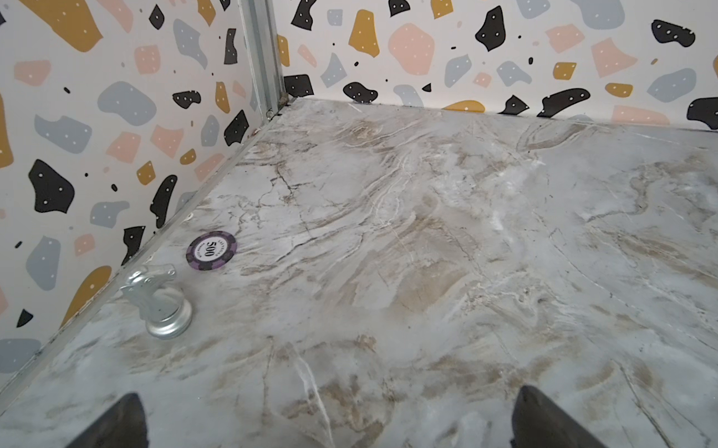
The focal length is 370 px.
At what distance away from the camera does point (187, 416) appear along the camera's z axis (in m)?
0.204

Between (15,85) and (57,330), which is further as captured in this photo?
(57,330)

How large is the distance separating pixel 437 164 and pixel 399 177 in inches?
1.71

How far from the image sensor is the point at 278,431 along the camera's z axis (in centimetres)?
19.9

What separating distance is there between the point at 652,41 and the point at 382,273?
1.243ft

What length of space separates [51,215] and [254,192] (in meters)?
0.161

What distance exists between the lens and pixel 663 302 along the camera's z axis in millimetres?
254

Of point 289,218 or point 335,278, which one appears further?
point 289,218

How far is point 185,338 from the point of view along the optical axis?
238 mm

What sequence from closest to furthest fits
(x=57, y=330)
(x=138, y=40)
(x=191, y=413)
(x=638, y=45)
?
(x=191, y=413) < (x=57, y=330) < (x=138, y=40) < (x=638, y=45)

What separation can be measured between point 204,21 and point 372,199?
0.902ft

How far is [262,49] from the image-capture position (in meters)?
0.482

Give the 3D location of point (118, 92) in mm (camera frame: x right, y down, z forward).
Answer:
(-217, -111, 312)

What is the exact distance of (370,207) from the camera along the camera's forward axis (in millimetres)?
329

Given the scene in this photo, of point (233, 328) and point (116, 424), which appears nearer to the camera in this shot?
point (116, 424)

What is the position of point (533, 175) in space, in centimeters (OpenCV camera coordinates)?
(15.7, -4.2, 35.4)

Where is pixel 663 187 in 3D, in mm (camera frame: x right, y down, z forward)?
(255, -31, 338)

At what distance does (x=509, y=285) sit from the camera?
10.45 inches

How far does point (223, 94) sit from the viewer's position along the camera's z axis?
450 mm

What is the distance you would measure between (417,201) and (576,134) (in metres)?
0.201

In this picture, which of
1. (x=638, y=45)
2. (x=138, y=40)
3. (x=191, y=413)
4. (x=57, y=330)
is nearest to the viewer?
(x=191, y=413)

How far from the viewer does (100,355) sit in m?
0.230

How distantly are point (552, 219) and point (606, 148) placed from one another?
0.425ft
